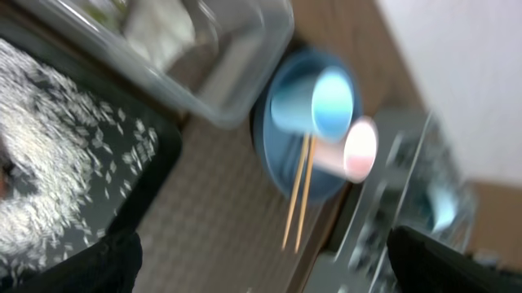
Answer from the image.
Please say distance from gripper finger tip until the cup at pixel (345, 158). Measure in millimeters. My estimate: 290 mm.
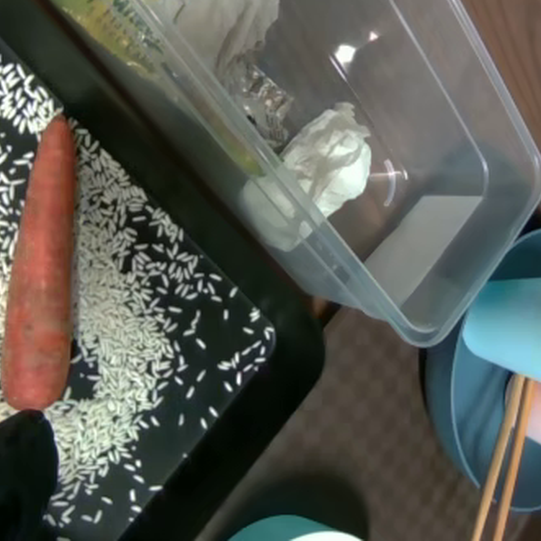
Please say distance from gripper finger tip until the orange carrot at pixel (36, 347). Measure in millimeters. My estimate: 171 mm.
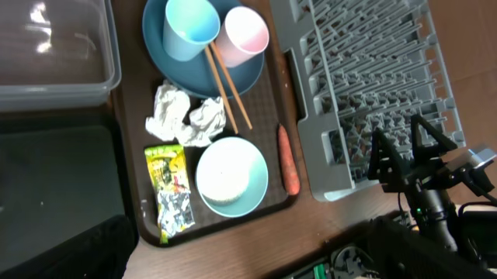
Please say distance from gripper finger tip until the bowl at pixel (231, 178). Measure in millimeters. My estimate: 325 mm.
